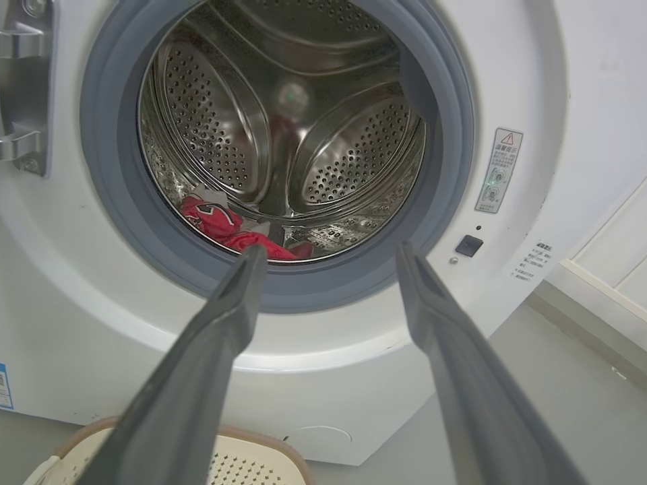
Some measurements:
Input: Could you estimate how far the spot at pixel column 40, row 55 is from the camera (cm)? Number only.
Output: 24.0
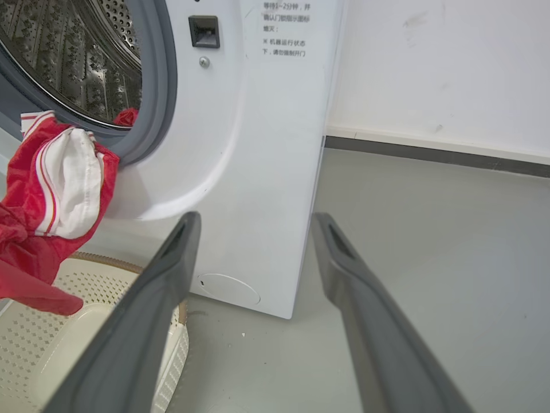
Input: Could you estimate how far the spot at pixel column 521, row 242 is from the camera (cm)? Number only.
Output: 68.7
